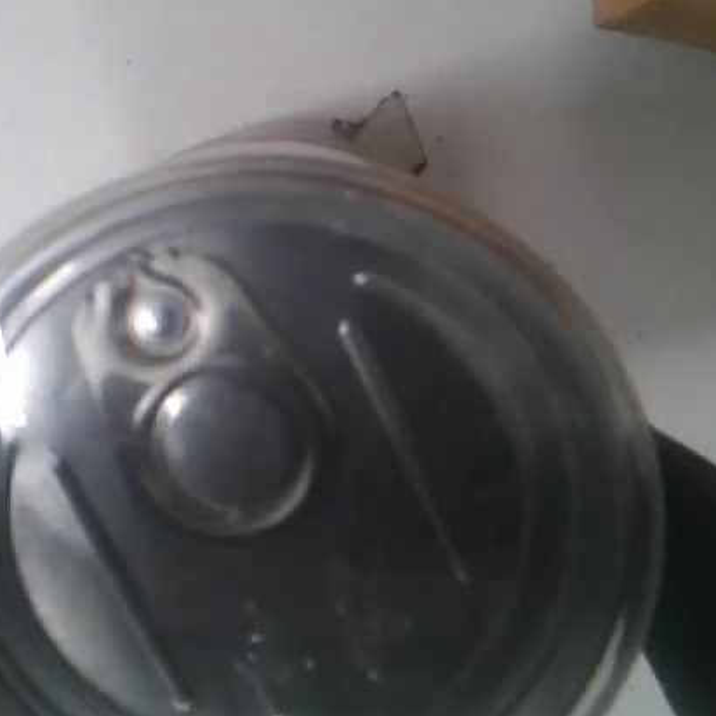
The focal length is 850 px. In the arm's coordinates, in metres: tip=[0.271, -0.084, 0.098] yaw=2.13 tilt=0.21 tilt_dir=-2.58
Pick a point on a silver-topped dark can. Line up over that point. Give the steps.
Silver-topped dark can: at (268, 461)
Spot straight below the gripper: (275, 491)
Offset right in the image ≈ -0.001 m
Offset up in the image ≈ 0.019 m
Image right, in the arm's axes = (cos(yaw), sin(yaw)) = (cos(2.13), sin(2.13)) = (-0.531, 0.848)
Image up, in the arm's axes = (-sin(yaw), cos(yaw)) = (-0.848, -0.531)
Move = offset right × image right + offset up × image up = -0.001 × (-0.531, 0.848) + 0.019 × (-0.848, -0.531) = (-0.016, -0.011) m
New position = tip + move = (0.271, -0.084) + (-0.016, -0.011) = (0.255, -0.095) m
Length of the move = √((-0.016)² + (-0.011)²) = 0.019 m
Already lined up (within 0.02 m)? 0.019 < 0.02, so yes
